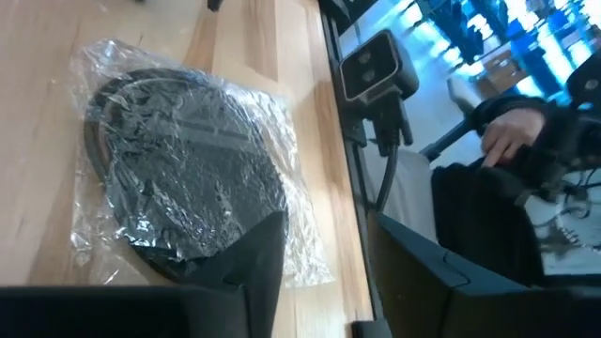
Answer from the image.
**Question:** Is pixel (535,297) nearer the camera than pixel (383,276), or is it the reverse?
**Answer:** pixel (535,297)

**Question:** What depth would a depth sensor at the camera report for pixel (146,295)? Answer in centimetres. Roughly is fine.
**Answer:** 3 centimetres

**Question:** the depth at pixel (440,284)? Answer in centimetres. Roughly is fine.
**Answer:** 6 centimetres

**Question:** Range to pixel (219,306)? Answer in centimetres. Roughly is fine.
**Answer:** 4 centimetres

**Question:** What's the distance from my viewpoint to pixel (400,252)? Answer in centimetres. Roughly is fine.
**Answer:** 8 centimetres

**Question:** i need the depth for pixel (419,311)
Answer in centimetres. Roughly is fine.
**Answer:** 7 centimetres

